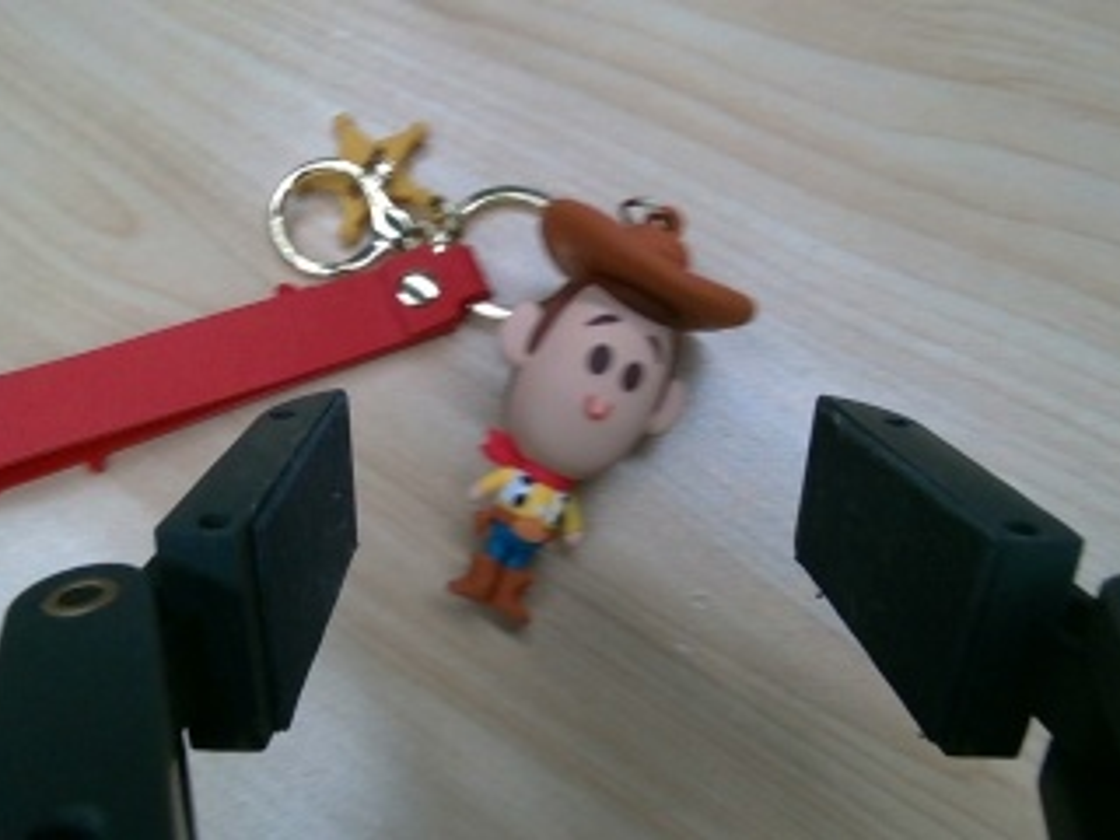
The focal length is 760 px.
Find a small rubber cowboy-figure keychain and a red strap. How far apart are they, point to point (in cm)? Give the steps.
Small rubber cowboy-figure keychain: at (593, 341), depth ≈ 12.8 cm
Red strap: at (36, 421), depth ≈ 13.3 cm
Difference across the image ≈ 9.8 cm
Depth difference = 13.3 - 12.8 = 0.5 cm
Distance = √(difference across the image² + depth difference²) = √(9.8² + 0.5²) = 9.8 cm
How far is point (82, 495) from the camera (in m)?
0.140
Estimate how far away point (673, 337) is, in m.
0.134
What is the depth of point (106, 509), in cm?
14.0
